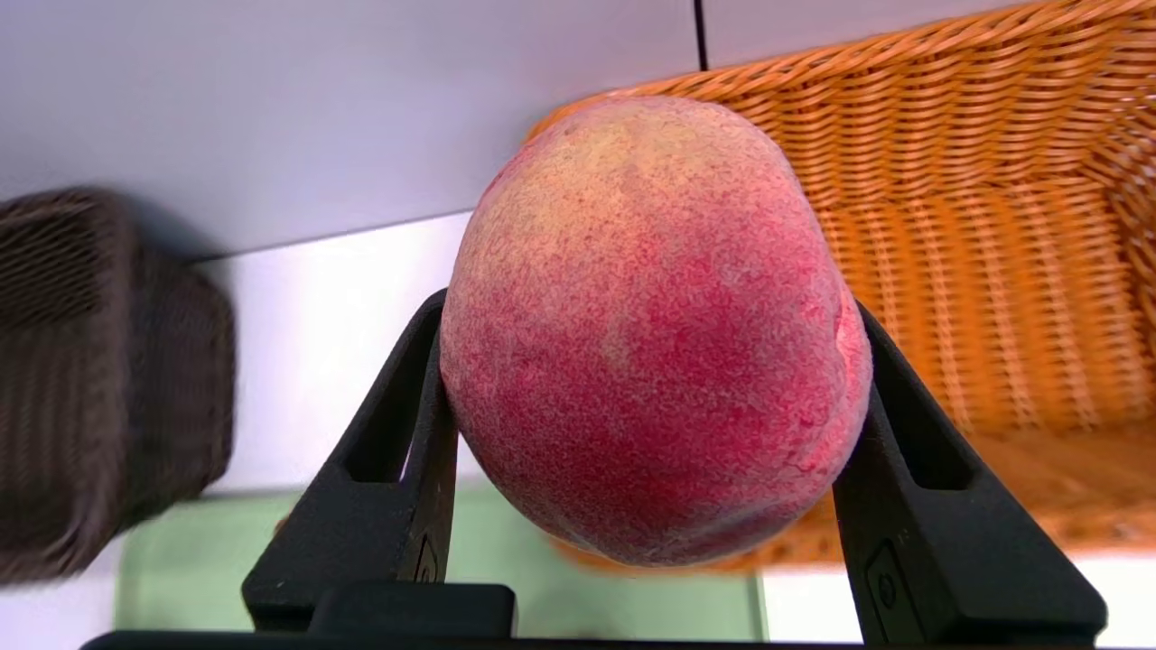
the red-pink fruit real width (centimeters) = 6.0
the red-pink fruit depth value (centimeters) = 7.4
